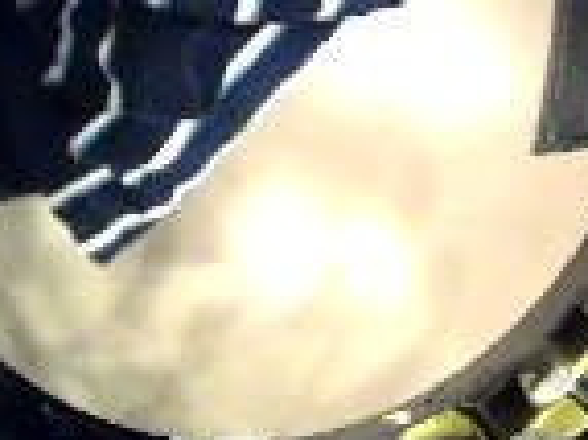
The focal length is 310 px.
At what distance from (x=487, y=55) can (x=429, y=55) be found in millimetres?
50

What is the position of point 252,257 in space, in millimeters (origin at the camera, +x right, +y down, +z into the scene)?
(-27, 25, 216)

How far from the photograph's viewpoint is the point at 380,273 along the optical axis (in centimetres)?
24.4

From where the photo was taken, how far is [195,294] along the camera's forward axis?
227 mm

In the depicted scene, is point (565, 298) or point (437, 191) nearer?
point (437, 191)

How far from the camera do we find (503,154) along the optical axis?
0.684ft

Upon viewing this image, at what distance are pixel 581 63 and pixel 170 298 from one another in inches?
15.44

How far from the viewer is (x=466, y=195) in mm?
222

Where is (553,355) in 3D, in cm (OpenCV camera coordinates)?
(230.0, 156.5, 236.8)

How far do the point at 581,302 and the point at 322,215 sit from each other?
10.189ft

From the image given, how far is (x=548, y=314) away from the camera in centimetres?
191.4

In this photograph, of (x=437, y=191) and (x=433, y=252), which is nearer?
(x=437, y=191)

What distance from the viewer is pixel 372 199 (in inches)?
8.17

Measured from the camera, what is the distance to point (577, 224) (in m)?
0.286

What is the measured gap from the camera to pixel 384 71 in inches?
6.37

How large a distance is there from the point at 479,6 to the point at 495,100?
0.073 metres

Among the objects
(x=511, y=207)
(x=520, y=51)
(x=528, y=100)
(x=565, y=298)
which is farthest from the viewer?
(x=565, y=298)

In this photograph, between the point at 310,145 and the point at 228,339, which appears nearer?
the point at 310,145

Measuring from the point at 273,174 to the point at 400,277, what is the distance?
0.457 ft

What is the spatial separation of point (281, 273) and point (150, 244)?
0.088m

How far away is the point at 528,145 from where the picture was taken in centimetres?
21.0

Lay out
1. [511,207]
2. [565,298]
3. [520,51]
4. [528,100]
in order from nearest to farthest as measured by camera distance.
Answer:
[520,51], [528,100], [511,207], [565,298]

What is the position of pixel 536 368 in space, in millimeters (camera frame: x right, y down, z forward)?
(2127, 1653, 2417)
